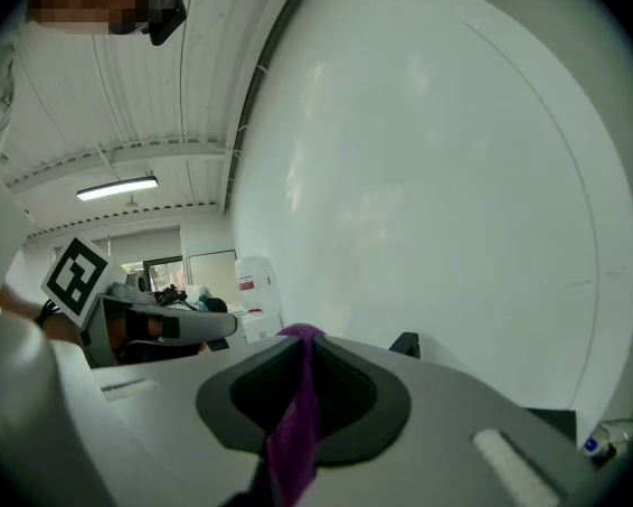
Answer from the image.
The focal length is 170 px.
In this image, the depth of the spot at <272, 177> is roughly 42 in.
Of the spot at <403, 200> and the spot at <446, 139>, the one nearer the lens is the spot at <446, 139>.
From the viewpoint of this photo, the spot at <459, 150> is 10 in away.
